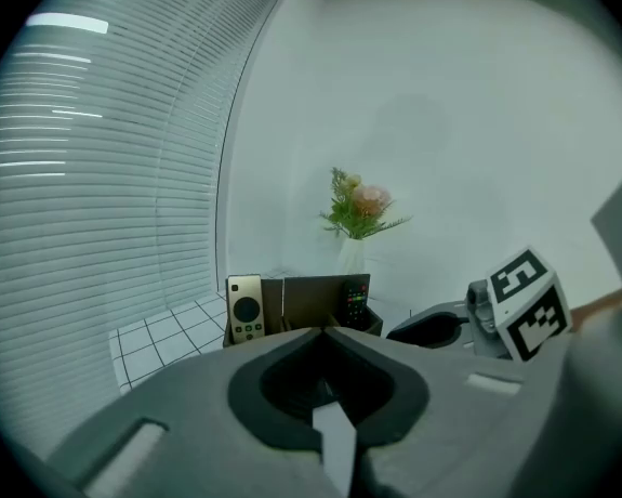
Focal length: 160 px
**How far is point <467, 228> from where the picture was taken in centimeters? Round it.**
About 36 centimeters.

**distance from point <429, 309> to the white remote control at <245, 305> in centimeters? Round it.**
About 25 centimeters.

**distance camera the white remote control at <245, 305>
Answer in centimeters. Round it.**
About 20 centimeters.

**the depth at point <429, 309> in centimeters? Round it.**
About 19 centimeters.

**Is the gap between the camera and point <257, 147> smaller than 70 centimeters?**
Yes.

